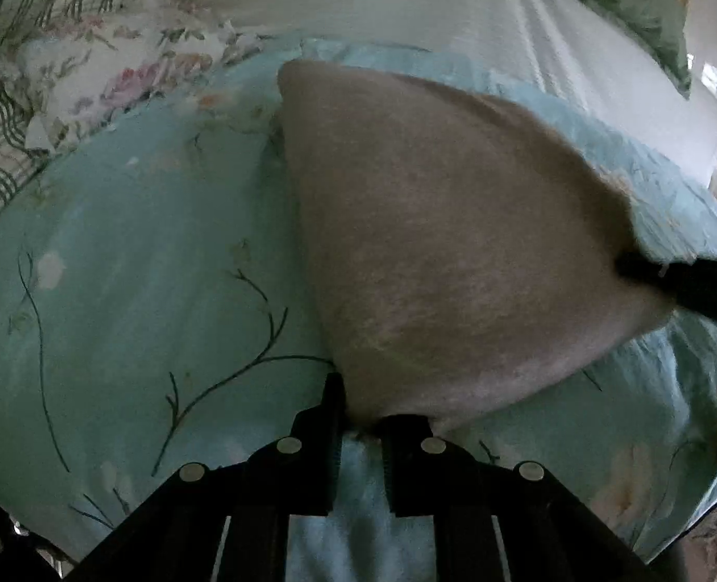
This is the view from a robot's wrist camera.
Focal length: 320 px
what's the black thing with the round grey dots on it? It's the gripper, with its two black jaws reaching into the view.
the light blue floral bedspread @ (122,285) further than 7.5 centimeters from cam yes
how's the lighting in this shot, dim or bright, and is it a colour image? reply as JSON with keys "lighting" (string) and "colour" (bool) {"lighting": "dim", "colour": true}
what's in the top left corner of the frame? It's fabric bedding, part of it with a pink floral print and part with a dark checked pattern.
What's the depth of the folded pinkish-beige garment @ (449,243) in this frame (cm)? 13.1 centimeters
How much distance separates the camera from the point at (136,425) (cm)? 9.6 centimeters
